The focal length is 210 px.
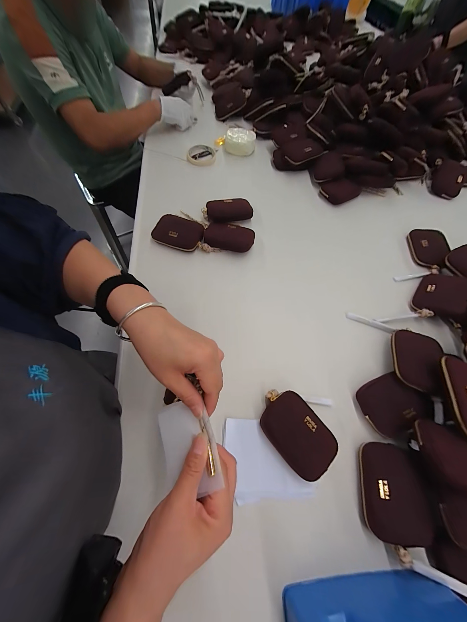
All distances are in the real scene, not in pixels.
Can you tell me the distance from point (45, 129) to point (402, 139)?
114.1cm

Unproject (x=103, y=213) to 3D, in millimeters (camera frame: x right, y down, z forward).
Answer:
(-627, -468, 1031)

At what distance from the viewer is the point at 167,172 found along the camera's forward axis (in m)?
0.733

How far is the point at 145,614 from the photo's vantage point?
0.160m

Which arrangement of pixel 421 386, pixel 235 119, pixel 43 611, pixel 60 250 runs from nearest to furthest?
pixel 43 611 < pixel 60 250 < pixel 421 386 < pixel 235 119

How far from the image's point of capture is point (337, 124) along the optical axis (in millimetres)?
703

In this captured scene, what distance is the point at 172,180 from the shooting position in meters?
0.757

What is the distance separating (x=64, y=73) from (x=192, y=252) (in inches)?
24.04

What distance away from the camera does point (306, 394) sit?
0.380 m

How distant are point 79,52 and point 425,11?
1.802 m

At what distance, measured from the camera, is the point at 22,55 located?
1.782 ft

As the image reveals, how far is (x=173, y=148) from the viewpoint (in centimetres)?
69.5

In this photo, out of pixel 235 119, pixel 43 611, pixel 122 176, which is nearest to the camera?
pixel 43 611

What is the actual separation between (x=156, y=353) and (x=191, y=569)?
180 millimetres

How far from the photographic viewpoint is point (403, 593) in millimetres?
258

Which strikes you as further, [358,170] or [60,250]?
[358,170]

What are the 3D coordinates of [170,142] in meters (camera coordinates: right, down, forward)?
(-0.210, -0.564, 0.714)

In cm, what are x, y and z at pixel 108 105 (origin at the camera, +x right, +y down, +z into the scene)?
(-44.7, -73.5, 76.3)

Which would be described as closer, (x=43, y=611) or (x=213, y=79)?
(x=43, y=611)

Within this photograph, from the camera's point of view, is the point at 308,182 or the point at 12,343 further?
the point at 308,182

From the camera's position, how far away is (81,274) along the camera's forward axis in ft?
0.891

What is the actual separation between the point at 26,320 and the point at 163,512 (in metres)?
0.236

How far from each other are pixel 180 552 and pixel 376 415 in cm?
33.7
